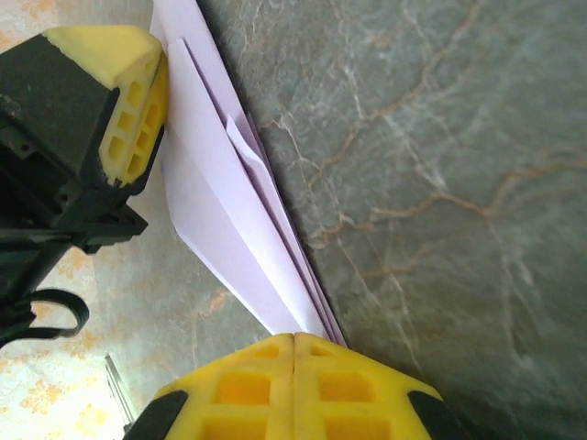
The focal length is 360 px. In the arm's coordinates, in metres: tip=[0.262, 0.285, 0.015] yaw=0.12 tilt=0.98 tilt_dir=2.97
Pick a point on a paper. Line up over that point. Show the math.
Paper: at (227, 210)
Spot straight below the gripper: (317, 344)
Error right in the picture ≈ -0.048 m
Error up in the picture ≈ 0.029 m
Picture right, in the arm's axes = (cos(yaw), sin(yaw)) = (cos(0.12), sin(0.12)) = (0.993, 0.120)
Picture up, in the arm's axes = (-sin(yaw), cos(yaw)) = (-0.120, 0.993)
Move = error right · picture right + error up · picture up = -0.048 · (0.993, 0.120) + 0.029 · (-0.120, 0.993) = (-0.051, 0.023) m
Target = tip + move = (0.262, 0.285) + (-0.051, 0.023) = (0.211, 0.308) m
Distance to move = √((-0.051)² + 0.023²) = 0.056 m
Lined up to begin with (within 0.02 m)? 0.056 ≥ 0.02, so no
